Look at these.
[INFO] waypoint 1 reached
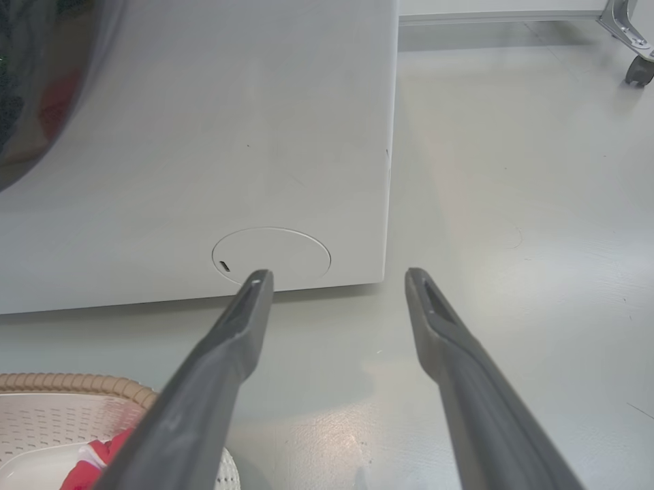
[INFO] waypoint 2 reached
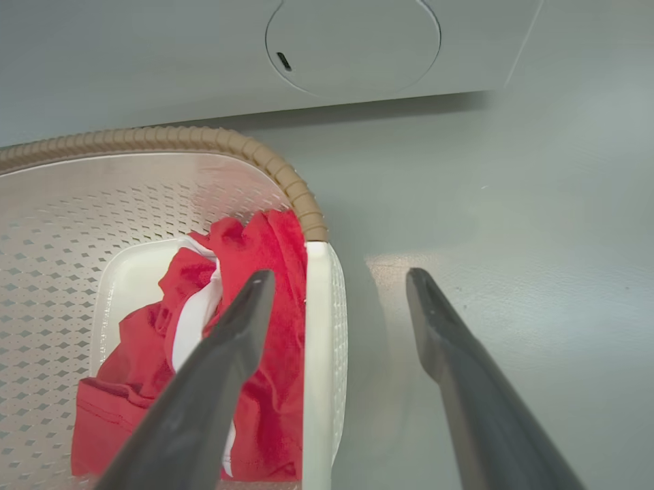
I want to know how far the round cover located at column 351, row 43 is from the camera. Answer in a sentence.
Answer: From the lens, the round cover located at column 351, row 43 is about 197 mm away.
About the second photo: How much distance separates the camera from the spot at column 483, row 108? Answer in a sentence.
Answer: The spot at column 483, row 108 appears at a camera distance of 273 mm.
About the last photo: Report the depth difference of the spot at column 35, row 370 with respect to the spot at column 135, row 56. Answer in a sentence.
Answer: The camera's distance to the spot at column 35, row 370 is greater than its distance to the spot at column 135, row 56 by 54 mm.
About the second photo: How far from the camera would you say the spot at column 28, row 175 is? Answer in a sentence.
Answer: Relative to the camera, the spot at column 28, row 175 sits at a depth of 222 mm.
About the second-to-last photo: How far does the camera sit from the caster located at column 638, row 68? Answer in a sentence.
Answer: The estimated depth of the caster located at column 638, row 68 from the camera is 514 mm.
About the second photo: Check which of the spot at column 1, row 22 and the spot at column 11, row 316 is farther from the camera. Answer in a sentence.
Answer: As for the spot at column 1, row 22 and the spot at column 11, row 316, the farther away is the spot at column 11, row 316.
